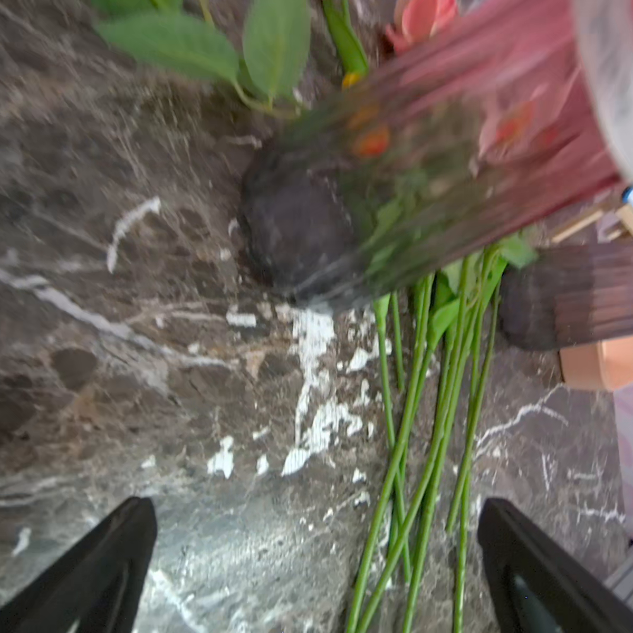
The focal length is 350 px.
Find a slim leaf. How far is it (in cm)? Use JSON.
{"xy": [276, 31], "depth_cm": 16.6}
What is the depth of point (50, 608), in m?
0.058
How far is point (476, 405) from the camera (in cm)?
30.8
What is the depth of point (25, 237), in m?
0.145
